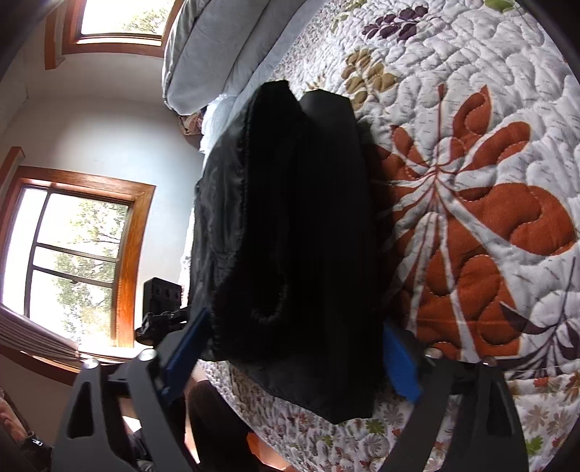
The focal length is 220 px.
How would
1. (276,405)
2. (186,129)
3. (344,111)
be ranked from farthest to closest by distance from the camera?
(186,129) → (276,405) → (344,111)

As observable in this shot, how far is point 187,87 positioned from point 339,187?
0.96 m

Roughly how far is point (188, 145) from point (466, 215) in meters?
2.23

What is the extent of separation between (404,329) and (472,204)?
6.5 cm

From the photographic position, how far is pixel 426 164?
0.10m

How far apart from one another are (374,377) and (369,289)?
1.88 inches

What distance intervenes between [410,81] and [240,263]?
159mm

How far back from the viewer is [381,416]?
0.304ft

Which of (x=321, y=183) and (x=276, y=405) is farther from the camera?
(x=276, y=405)

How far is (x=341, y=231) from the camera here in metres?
0.10

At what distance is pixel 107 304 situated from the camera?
1.21 meters

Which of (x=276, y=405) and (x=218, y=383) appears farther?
(x=218, y=383)

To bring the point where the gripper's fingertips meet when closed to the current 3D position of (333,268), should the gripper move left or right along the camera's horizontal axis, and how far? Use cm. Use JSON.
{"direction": "right", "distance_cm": 1.9}

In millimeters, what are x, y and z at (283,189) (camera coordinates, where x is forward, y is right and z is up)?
(104, -3, 28)

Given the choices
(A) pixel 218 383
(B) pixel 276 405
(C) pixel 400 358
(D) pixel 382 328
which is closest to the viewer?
(C) pixel 400 358

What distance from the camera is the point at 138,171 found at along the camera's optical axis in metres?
1.48

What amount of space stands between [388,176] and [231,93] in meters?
1.00

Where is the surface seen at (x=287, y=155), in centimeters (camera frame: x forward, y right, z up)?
(10.6, -0.1, 4.6)

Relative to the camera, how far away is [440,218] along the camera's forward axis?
8.8cm

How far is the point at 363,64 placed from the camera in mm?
145

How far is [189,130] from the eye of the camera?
1.73m

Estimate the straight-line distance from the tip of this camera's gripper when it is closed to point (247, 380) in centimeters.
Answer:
21.0

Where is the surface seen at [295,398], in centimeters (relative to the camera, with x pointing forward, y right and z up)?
(10.2, 0.4, -8.3)

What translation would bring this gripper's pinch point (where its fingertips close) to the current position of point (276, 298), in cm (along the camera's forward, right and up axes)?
(-2.6, -0.7, 1.2)

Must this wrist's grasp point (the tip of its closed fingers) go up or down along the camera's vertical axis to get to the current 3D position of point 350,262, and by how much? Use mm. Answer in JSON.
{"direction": "up", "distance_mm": 29}

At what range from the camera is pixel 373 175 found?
134 mm
